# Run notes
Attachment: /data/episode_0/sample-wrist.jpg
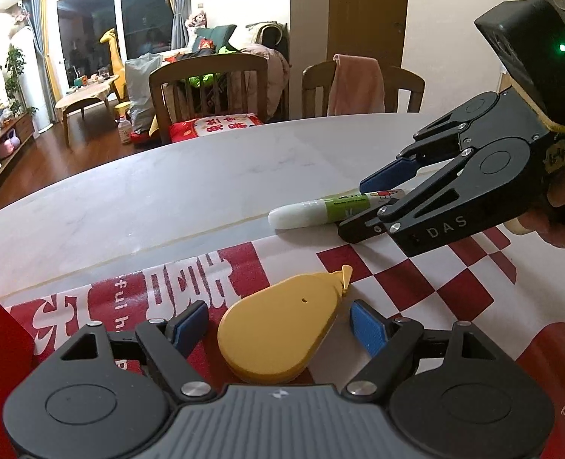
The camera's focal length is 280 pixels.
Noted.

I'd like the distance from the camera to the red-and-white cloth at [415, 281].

6.8 inches.

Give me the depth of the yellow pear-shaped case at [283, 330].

5.2 inches.

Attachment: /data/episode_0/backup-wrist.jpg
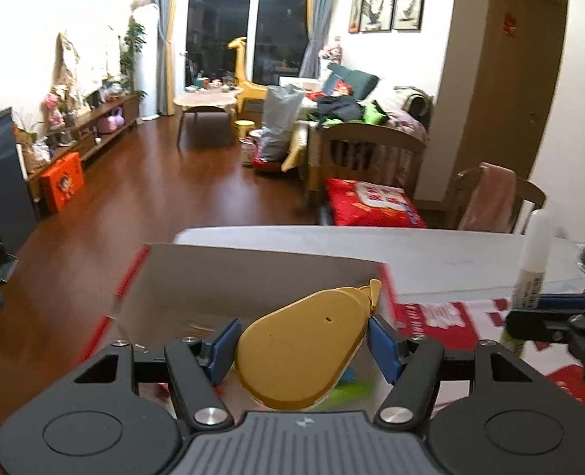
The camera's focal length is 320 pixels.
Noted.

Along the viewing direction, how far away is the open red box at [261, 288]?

14.4 inches.

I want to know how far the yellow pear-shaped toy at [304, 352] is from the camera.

5.0 inches.

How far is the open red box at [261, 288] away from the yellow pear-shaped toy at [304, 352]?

9.6 inches.

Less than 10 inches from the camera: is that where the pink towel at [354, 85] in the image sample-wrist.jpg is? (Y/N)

N.

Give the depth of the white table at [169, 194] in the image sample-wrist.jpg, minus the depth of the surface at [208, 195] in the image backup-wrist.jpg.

-77.2 inches.

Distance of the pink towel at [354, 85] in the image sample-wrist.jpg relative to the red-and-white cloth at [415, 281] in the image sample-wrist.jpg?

29.3 inches.

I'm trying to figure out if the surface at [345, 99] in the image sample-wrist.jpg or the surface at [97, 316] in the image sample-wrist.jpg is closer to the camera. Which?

The surface at [97, 316] in the image sample-wrist.jpg.

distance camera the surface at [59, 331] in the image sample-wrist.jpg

5.4 inches.

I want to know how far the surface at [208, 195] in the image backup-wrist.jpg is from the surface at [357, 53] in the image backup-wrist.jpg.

103.5 inches.

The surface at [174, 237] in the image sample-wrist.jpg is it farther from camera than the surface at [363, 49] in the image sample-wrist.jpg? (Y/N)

N.

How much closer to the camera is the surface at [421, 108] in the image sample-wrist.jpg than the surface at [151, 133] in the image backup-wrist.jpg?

98.8 inches.

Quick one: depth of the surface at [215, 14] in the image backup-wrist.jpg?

142.8 inches.

